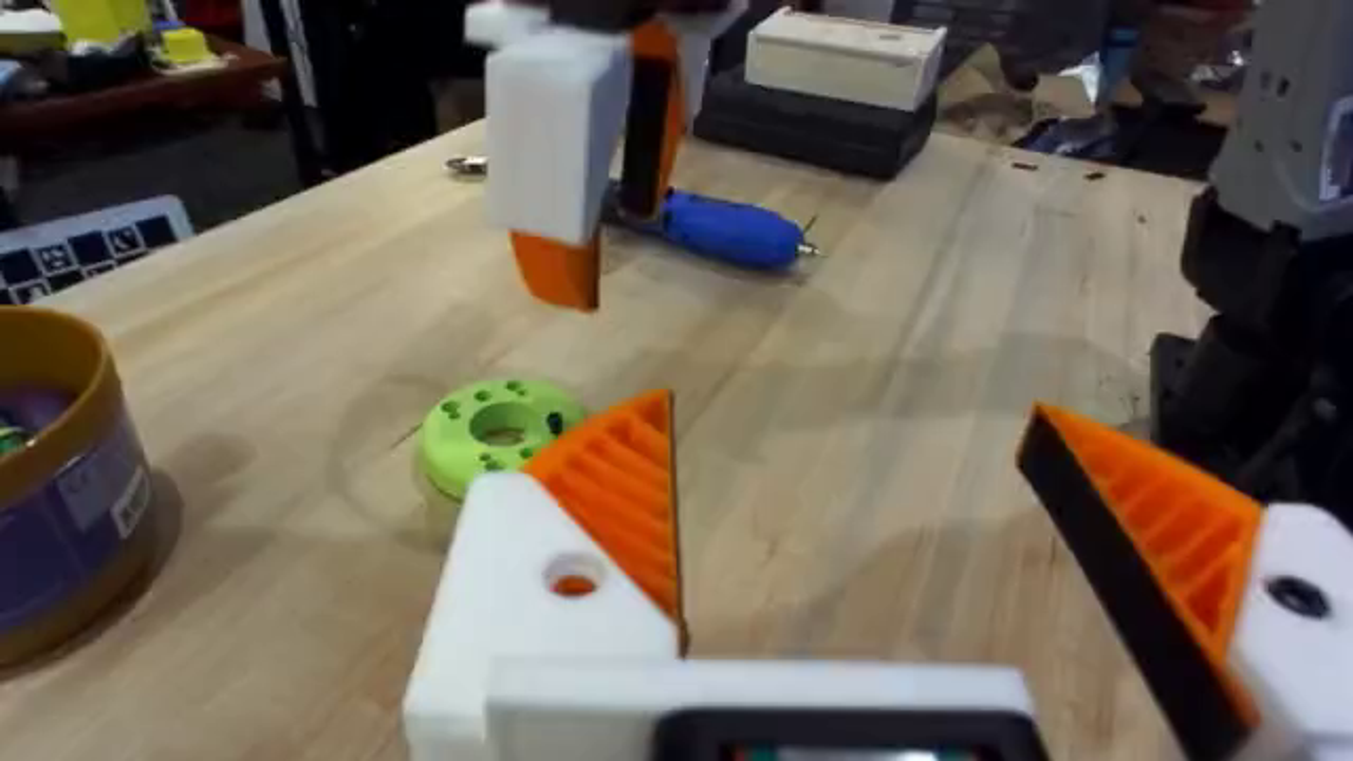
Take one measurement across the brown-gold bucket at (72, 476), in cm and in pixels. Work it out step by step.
Physical size ≈ 13.3 cm
Opposite edges: (76, 320), (76, 633)
Size in pixels = 633 − 320 = 313 px
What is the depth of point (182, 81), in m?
1.323
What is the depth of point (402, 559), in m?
0.361
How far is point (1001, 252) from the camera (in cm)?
65.7
